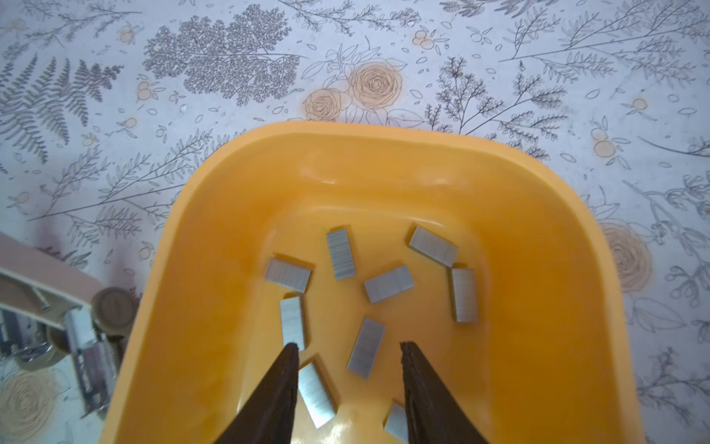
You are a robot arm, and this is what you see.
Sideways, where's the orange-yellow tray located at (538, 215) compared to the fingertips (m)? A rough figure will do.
0.08 meters right
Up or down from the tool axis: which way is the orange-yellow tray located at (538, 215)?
up
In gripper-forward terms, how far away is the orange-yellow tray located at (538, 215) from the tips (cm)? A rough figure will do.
3 centimeters
